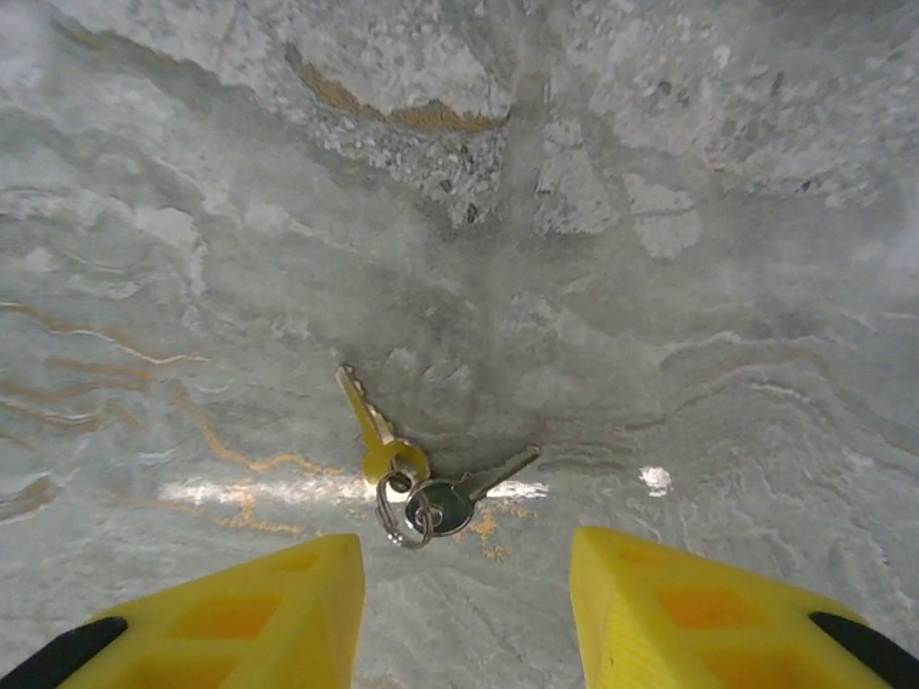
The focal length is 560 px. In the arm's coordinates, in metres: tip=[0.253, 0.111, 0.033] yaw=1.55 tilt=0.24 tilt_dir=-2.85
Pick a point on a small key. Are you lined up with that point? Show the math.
Small key: pixel (451, 498)
Where the gripper would land: (474, 496)
Gap right in the image ≈ -0.004 m
Gap up in the image ≈ -0.001 m
Image right, in the arm's axes = (cos(yaw), sin(yaw)) = (cos(1.55), sin(1.55)) = (0.021, 1.000)
Image up, in the arm's axes = (-sin(yaw), cos(yaw)) = (-1.000, 0.021)
Move = gap right * image right + gap up * image up = -0.004 * (0.021, 1.000) + (-0.001) * (-1.000, 0.021) = (0.001, -0.004) m
Target = tip + move = (0.253, 0.111) + (0.001, -0.004) = (0.254, 0.107) m
Distance to move = sqrt(0.001^2 + (-0.004)^2) = 0.004 m
Lined up (within 0.02 m)? 0.004 < 0.02, so yes
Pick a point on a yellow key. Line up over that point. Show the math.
Yellow key: pixel (391, 452)
Where the gripper would land: (474, 496)
Gap right in the image ≈ -0.016 m
Gap up in the image ≈ 0.009 m
Image right, in the arm's axes = (cos(yaw), sin(yaw)) = (cos(1.55), sin(1.55)) = (0.021, 1.000)
Image up, in the arm's axes = (-sin(yaw), cos(yaw)) = (-1.000, 0.021)
Move = gap right * image right + gap up * image up = -0.016 * (0.021, 1.000) + 0.009 * (-1.000, 0.021) = (-0.009, -0.016) m
Target = tip + move = (0.253, 0.111) + (-0.009, -0.016) = (0.244, 0.095) m
Distance to move = sqrt((-0.009)^2 + (-0.016)^2) = 0.018 m
Already lined up (within 0.02 m)? 0.018 < 0.02, so yes
